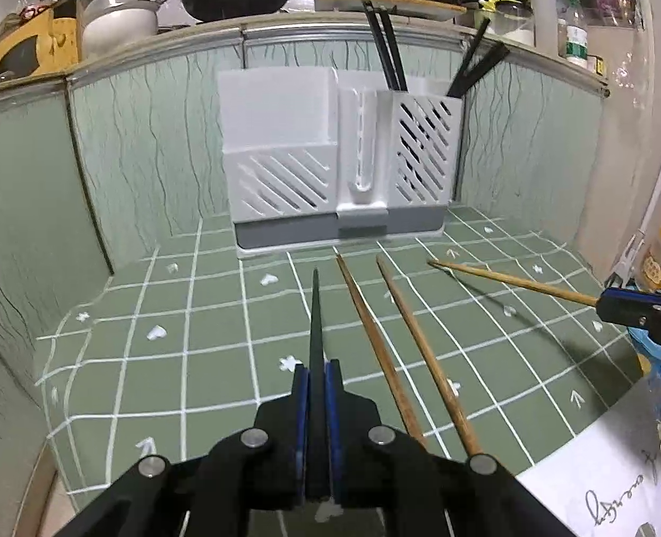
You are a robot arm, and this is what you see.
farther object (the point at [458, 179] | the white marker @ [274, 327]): can't see any white marker
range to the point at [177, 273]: 30 cm
